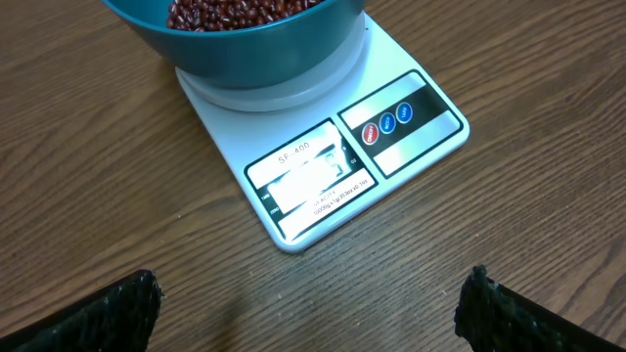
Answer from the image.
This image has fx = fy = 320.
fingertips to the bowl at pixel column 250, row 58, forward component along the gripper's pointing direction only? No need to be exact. Around 4 inches
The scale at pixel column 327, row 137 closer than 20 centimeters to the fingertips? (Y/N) Y
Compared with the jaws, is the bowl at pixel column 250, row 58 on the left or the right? Left
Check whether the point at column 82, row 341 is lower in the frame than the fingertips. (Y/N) Y
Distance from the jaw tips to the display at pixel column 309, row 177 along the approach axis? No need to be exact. Around 4 inches
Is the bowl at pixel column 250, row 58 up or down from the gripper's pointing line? Up
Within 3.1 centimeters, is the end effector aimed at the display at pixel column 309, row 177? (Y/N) Y
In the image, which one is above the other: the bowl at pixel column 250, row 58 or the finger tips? The bowl at pixel column 250, row 58
